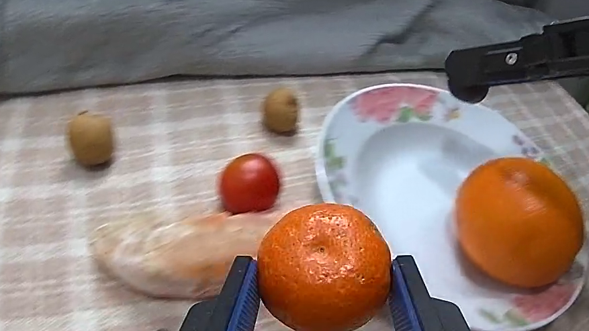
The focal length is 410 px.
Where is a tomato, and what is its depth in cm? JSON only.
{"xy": [249, 182], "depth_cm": 19.8}
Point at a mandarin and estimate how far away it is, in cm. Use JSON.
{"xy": [324, 269], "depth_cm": 10.8}
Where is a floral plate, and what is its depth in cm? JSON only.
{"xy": [353, 131], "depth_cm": 24.2}
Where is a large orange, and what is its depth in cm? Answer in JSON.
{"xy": [519, 222], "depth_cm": 17.7}
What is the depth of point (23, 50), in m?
0.20
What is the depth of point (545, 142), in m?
0.35
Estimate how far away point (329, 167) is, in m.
0.21
